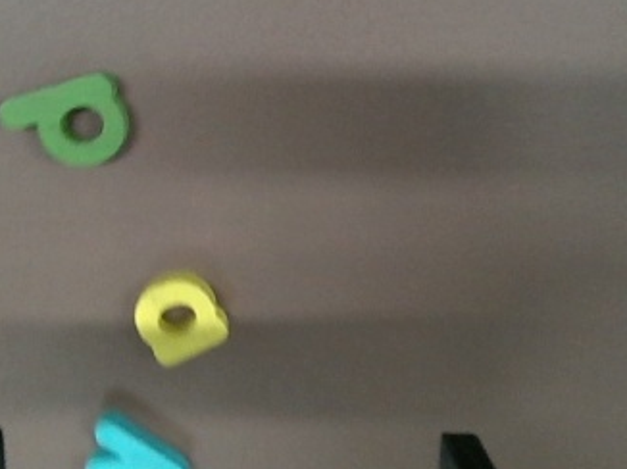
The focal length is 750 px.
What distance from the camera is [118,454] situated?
24.1cm

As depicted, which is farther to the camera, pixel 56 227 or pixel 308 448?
pixel 308 448

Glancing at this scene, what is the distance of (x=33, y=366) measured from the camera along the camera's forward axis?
0.235m

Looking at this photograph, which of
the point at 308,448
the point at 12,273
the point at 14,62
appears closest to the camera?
the point at 14,62

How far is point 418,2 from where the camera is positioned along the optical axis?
20.6cm

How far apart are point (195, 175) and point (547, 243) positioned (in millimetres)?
111

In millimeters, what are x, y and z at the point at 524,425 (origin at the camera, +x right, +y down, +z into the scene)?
(71, 64, 259)

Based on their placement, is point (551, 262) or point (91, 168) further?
point (551, 262)

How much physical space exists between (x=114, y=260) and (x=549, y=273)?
0.445 ft

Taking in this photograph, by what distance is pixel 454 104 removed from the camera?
8.58 inches

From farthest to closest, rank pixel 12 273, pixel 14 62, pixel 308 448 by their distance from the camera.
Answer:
pixel 308 448
pixel 12 273
pixel 14 62

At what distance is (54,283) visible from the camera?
0.741ft

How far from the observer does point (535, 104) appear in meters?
0.220

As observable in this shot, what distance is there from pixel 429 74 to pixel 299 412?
117mm

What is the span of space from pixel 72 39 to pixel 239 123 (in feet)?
0.172

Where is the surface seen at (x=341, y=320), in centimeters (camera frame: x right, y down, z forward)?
(0.8, 2.7, 23.9)

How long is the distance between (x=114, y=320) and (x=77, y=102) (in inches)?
2.79

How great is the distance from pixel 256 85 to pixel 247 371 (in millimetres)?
93

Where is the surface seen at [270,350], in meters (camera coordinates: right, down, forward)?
(-0.014, 0.037, 0.241)

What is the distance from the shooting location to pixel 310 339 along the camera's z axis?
24.1cm

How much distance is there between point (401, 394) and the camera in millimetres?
251

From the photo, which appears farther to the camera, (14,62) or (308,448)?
(308,448)

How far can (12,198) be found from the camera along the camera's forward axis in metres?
0.215
